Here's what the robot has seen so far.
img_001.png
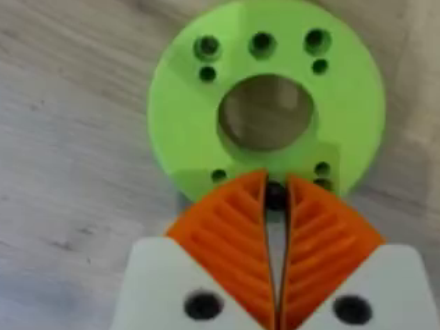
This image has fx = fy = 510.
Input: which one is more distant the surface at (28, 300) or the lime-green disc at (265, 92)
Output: surface at (28, 300)
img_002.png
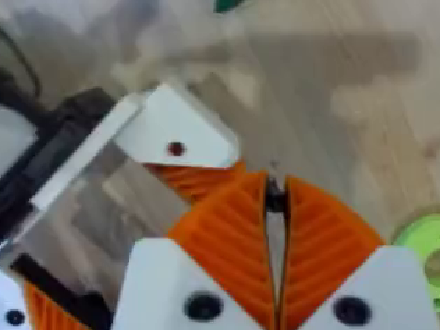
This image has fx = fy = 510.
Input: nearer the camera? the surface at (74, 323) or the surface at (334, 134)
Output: surface at (74, 323)
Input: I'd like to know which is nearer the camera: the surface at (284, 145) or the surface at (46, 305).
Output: surface at (46, 305)
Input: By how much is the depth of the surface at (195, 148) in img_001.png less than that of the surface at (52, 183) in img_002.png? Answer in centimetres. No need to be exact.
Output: 4
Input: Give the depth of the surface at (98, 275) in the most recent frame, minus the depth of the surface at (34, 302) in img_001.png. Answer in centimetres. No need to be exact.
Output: 23
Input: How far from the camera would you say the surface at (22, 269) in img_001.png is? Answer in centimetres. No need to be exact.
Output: 24
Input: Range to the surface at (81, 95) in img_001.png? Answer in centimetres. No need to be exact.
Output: 21
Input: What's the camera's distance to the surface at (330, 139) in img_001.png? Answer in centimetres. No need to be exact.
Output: 20
